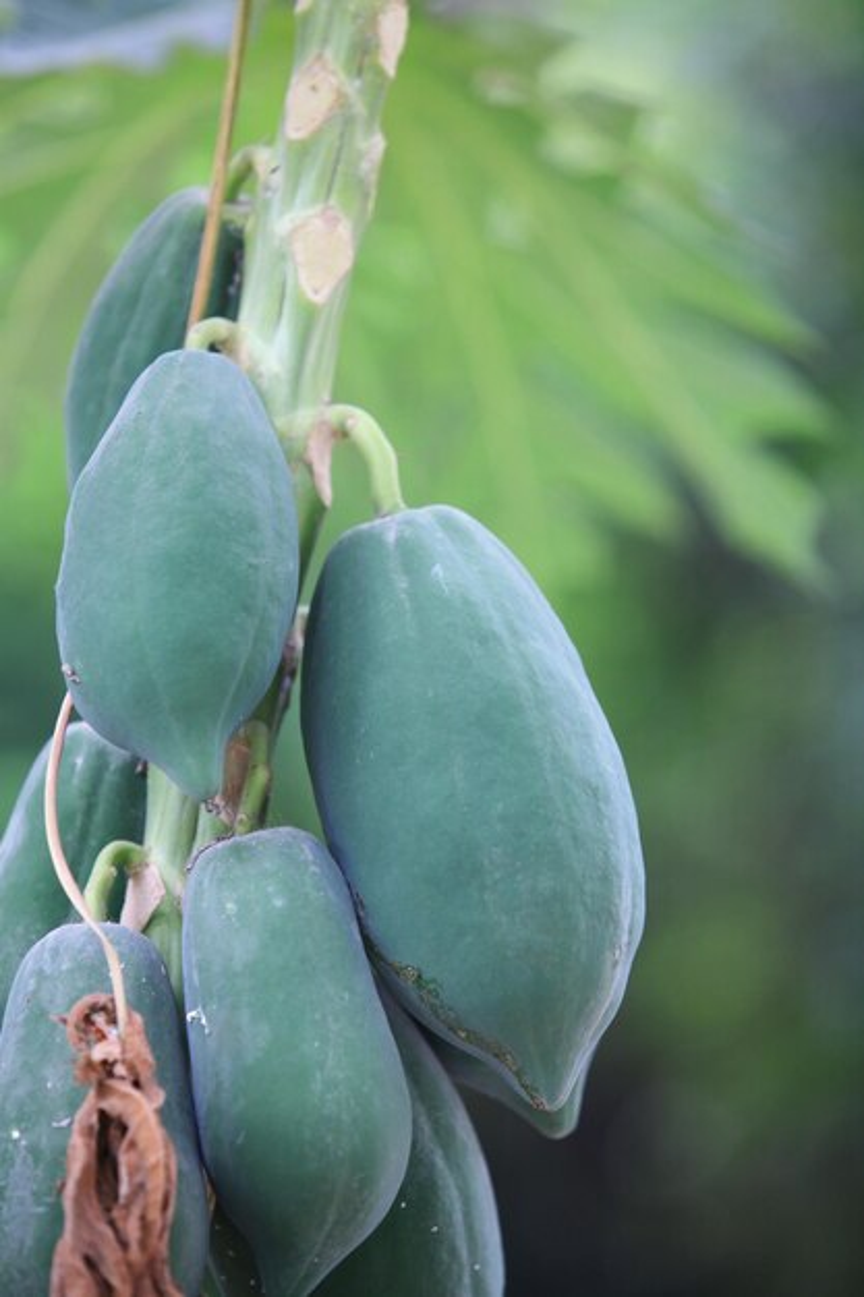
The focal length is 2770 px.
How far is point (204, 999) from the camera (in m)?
0.864
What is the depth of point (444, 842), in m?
0.871
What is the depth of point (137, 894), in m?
0.929
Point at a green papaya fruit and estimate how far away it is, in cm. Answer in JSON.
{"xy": [471, 796], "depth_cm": 87.4}
